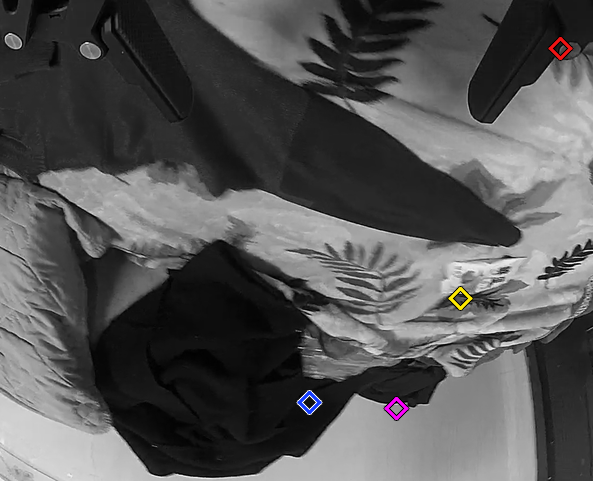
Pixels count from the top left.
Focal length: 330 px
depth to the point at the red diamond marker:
2.0 in
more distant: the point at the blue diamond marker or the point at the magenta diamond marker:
The point at the magenta diamond marker
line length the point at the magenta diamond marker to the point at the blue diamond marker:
12.2 in
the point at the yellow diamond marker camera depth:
15.5 in
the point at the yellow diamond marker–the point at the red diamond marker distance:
15.6 in
